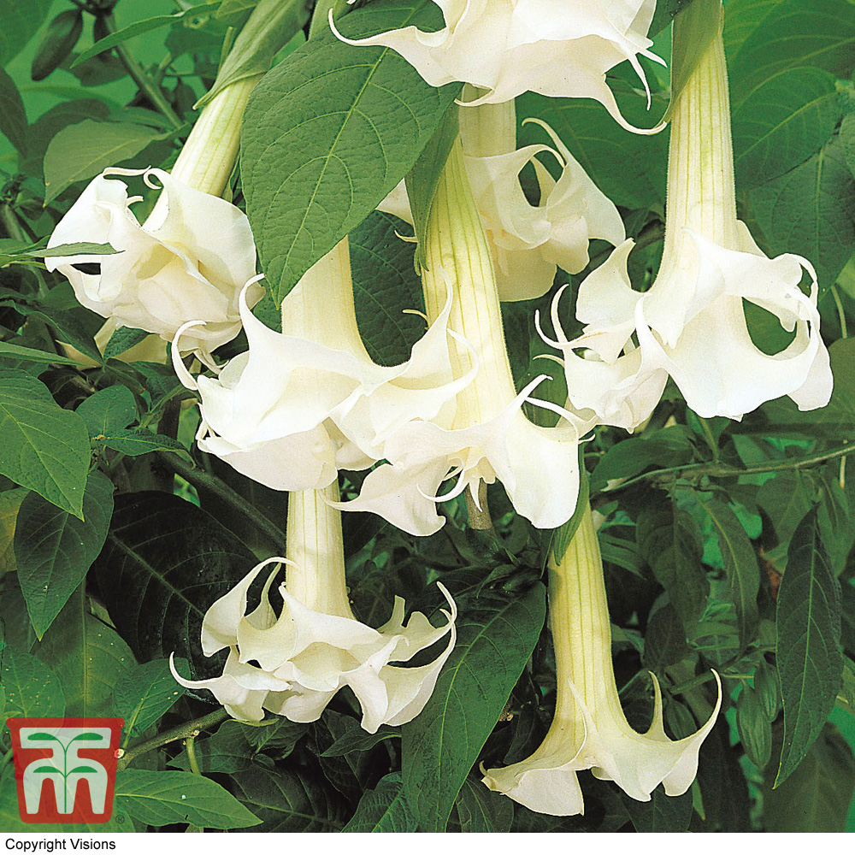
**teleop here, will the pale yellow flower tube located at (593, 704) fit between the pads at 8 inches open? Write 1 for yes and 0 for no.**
1

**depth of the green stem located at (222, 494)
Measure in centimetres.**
The camera is separated from the green stem located at (222, 494) by 93.3 centimetres.

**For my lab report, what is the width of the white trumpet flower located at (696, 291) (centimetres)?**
For the white trumpet flower located at (696, 291), the width is 12.7 centimetres.

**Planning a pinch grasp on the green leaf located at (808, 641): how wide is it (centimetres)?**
The green leaf located at (808, 641) is roughly 3.8 centimetres across.

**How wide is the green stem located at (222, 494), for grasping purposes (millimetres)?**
The green stem located at (222, 494) has a width of 9 millimetres.

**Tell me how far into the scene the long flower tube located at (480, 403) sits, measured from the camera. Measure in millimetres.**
The long flower tube located at (480, 403) appears at a camera distance of 702 millimetres.

